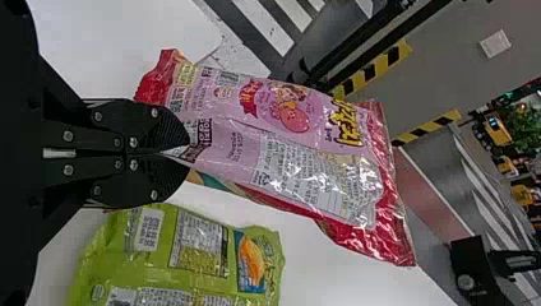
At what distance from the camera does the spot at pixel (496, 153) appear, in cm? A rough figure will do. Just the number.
780
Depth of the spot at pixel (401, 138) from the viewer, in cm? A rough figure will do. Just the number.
222
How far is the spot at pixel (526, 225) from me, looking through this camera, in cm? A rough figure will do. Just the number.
745
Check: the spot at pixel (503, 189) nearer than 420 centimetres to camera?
no
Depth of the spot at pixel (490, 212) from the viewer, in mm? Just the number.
5287
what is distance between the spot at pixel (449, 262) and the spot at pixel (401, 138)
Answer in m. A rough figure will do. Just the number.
1.52
